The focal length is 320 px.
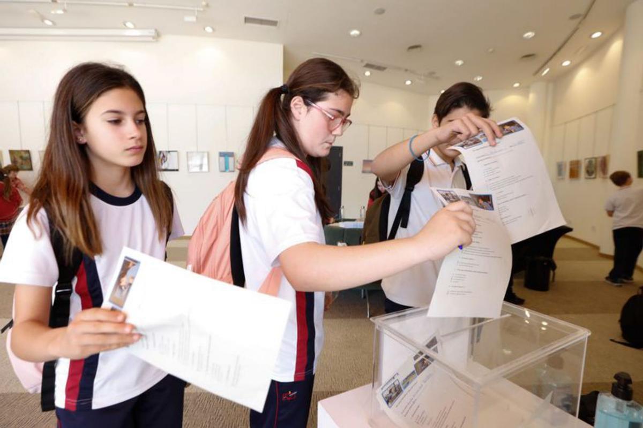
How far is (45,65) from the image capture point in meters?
6.21

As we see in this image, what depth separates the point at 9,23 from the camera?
5.83m

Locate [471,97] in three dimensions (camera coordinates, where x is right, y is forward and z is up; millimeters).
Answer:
(590, 1270, 458)

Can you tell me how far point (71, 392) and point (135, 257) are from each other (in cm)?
50

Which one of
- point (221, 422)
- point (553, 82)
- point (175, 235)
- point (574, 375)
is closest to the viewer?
point (574, 375)

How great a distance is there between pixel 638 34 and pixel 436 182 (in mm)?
6503

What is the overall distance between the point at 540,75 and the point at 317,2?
21.4 feet

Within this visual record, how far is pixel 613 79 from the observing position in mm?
6375

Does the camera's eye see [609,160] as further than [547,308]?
Yes

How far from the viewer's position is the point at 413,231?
1309 millimetres

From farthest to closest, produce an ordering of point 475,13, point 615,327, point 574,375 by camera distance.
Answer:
point 475,13, point 615,327, point 574,375

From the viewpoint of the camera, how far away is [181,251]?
19.3ft

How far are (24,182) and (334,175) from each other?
6613 mm

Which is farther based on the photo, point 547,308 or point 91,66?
point 547,308

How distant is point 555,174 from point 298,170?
10.3 m

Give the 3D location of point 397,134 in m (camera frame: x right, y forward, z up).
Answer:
(2.19, 9.29, 2.29)

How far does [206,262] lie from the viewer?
86 cm

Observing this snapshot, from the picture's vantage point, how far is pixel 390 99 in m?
9.17

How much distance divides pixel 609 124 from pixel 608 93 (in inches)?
26.6

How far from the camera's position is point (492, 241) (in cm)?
64

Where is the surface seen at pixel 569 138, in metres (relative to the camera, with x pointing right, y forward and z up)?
(6.08, 7.92, 1.84)

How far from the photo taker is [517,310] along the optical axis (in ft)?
2.71

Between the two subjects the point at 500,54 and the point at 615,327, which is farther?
the point at 500,54
